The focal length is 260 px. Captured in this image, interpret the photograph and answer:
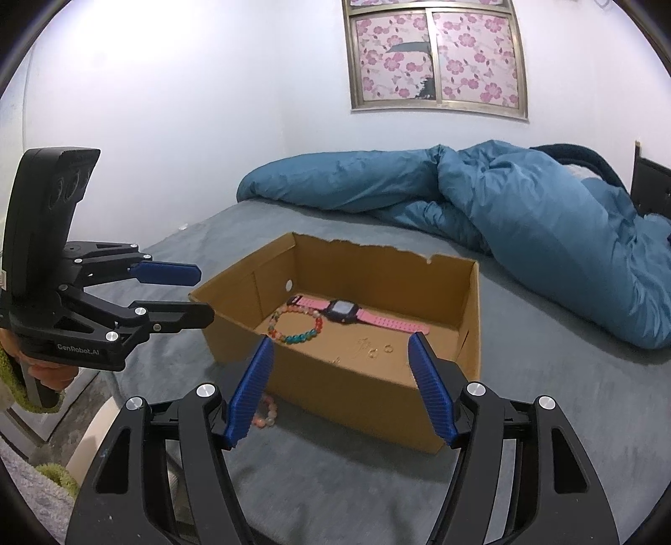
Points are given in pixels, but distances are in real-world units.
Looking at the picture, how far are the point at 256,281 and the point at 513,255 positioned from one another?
0.45 metres

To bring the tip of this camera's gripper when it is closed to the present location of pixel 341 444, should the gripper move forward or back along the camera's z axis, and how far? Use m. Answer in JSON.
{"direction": "forward", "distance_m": 0.085}

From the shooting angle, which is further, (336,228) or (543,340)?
(336,228)

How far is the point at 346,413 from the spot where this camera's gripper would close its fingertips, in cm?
11.8

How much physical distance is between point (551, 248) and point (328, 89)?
6.808ft

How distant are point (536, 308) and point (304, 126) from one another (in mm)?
2209

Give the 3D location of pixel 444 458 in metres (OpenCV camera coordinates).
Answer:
(0.099, 0.177, 0.191)

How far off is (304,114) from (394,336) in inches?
86.16

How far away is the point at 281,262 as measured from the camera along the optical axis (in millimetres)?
403

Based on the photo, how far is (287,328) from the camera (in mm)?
370

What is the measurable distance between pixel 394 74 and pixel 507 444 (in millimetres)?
2227

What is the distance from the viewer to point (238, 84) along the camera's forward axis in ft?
4.66

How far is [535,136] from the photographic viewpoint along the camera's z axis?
1.22m

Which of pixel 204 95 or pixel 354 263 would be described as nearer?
pixel 354 263

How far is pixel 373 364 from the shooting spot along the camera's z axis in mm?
307

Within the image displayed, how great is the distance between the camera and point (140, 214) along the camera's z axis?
1128 millimetres

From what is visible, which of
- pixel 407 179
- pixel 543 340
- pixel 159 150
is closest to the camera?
pixel 543 340

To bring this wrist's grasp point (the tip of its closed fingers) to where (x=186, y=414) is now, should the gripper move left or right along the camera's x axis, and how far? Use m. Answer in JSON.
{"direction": "left", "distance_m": 0.048}

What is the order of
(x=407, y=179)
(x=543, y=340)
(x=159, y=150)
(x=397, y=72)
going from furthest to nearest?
(x=397, y=72) > (x=159, y=150) > (x=407, y=179) > (x=543, y=340)

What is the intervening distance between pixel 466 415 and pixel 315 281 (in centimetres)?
38.3

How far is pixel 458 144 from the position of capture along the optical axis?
1.54m

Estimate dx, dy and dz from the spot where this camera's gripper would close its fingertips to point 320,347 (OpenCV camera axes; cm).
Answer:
(-3.1, 5.9, 20.7)

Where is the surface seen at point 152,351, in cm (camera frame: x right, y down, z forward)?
(-28.7, 11.3, 29.8)

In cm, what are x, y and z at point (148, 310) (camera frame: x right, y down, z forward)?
(-10.9, 1.9, 11.4)

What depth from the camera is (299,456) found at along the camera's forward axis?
0.20 meters

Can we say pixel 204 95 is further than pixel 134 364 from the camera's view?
Yes

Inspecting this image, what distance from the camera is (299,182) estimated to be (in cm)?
82.5
